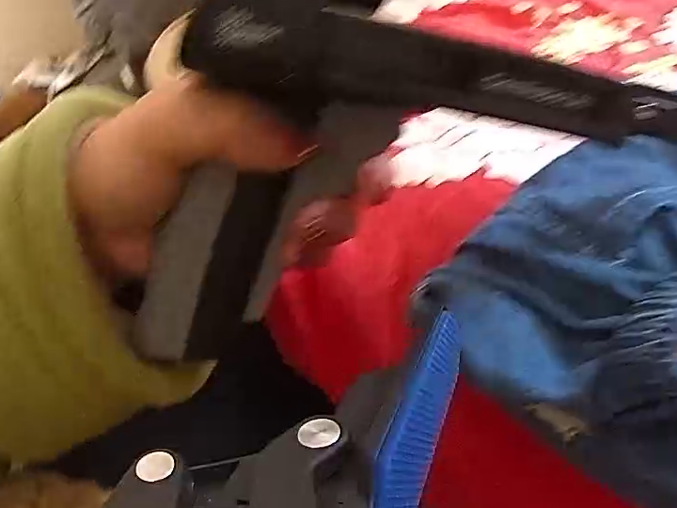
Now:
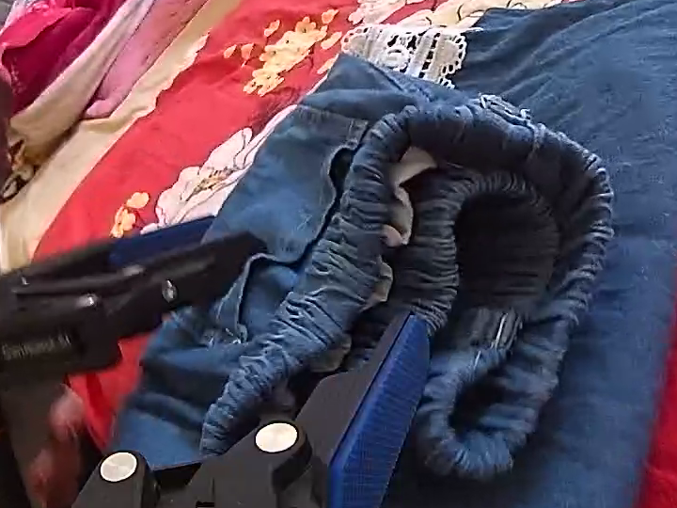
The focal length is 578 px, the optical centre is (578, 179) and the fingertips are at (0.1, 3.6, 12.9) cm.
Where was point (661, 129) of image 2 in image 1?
out of view
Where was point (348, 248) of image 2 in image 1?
out of view
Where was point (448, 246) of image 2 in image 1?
out of view
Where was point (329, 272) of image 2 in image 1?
out of view
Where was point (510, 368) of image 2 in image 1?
out of view
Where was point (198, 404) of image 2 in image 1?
[576, 310]
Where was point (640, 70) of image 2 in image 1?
out of view
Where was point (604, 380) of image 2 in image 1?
out of view
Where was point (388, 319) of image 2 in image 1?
out of view
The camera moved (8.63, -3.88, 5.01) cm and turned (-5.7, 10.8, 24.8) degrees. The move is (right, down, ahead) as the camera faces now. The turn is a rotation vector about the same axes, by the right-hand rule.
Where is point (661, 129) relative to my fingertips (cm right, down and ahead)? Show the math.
In image 1: out of view, so can't triangulate
Estimated depth ~ 17.1 cm
Right of the camera = (x - centre x) * depth / focal length = (661 - 578) * 17.1 / 578 = 2.5 cm
Down from the camera = (y - centre y) * depth / focal length = (129 - 179) * 17.1 / 578 = -1.5 cm
From the fingertips = (right, down, depth) - fingertips = (2.5, -1.5, 17.1) - (0.1, 3.6, 12.9) = (2.4, -5.1, 4.2) cm
Between the fingers? no
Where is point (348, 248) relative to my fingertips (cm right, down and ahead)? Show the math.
In image 1: out of view, so can't triangulate
Estimated depth ~ 12.9 cm
Right of the camera ~ -5.5 cm
Down from the camera ~ 1.6 cm
From the fingertips = (right, down, depth) - fingertips = (-5.5, 1.6, 12.9) - (0.1, 3.6, 12.9) = (-5.6, -2.0, 0.0) cm
Between the fingers? no
